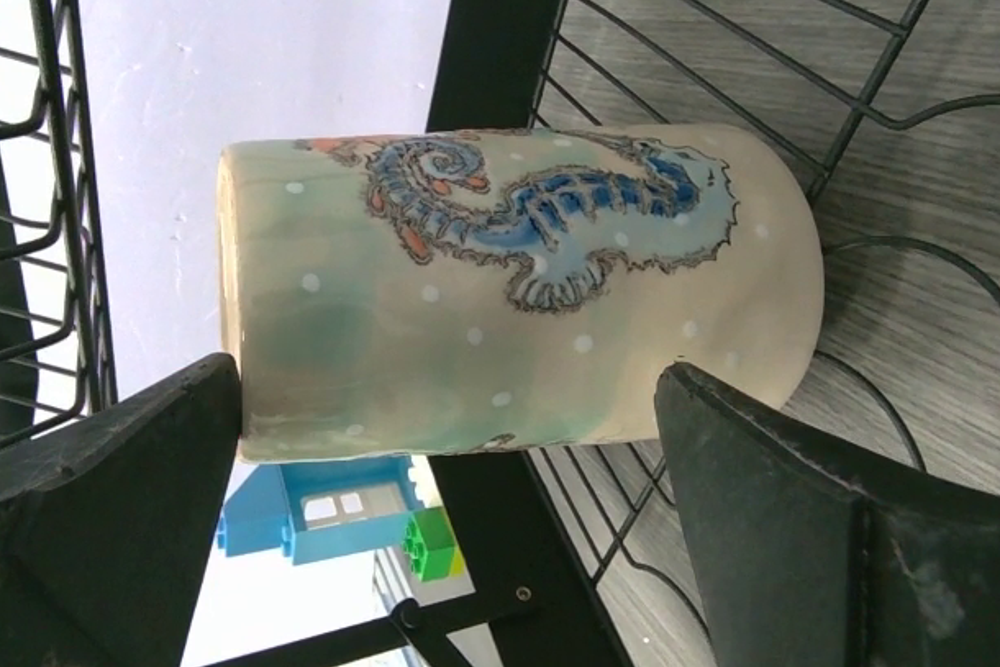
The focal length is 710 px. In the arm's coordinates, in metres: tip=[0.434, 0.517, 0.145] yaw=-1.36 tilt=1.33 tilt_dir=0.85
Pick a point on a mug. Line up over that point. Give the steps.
Mug: pixel (477, 277)
Spot straight below the gripper: (447, 376)
Error right in the image ≈ 0.009 m
Error up in the image ≈ 0.019 m
Image right, in the arm's axes = (cos(yaw), sin(yaw)) = (cos(-1.36), sin(-1.36)) = (0.209, -0.978)
Image up, in the arm's axes = (-sin(yaw), cos(yaw)) = (0.978, 0.209)
Move = error right · image right + error up · image up = 0.009 · (0.209, -0.978) + 0.019 · (0.978, 0.209) = (0.020, -0.005) m
Target = tip + move = (0.434, 0.517) + (0.020, -0.005) = (0.454, 0.512) m
Distance to move = √(0.020² + (-0.005)²) = 0.021 m
Lined up to begin with (within 0.02 m)? 0.021 ≥ 0.02, so no
